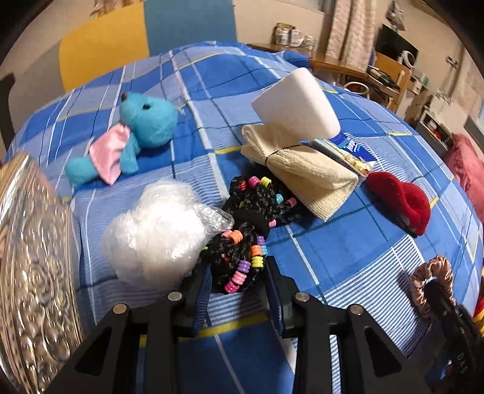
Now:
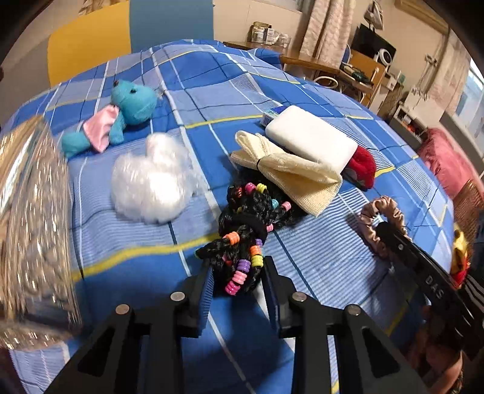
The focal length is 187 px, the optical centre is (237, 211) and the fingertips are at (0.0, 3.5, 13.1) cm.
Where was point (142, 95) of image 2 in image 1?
[158, 112]
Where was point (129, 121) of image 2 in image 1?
[144, 145]
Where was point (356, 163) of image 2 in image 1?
[411, 209]
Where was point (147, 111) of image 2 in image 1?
[165, 133]
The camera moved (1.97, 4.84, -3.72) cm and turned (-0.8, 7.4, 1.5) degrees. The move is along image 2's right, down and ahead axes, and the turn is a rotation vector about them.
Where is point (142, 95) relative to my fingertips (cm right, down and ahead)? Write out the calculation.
In image 1: (158, 112)
Lens distortion: too large to triangulate
Depth by eye ≈ 18.4 cm
Right of the camera ≈ -12.4 cm
Down from the camera ≈ -15.2 cm
Offset = (right, down, depth) - fingertips = (-12.4, -15.2, 18.4) - (0.0, 3.5, 13.1) = (-12.4, -18.7, 5.3) cm
Between the fingers? no
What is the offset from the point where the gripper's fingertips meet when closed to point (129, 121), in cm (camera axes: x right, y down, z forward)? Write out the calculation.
In image 1: (144, 145)
Lens distortion: too large to triangulate
Depth by eye ≈ 19.4 cm
Right of the camera ≈ -14.2 cm
Down from the camera ≈ -11.8 cm
Offset = (right, down, depth) - fingertips = (-14.2, -11.8, 19.4) - (0.0, 3.5, 13.1) = (-14.2, -15.3, 6.3) cm
Between the fingers? no
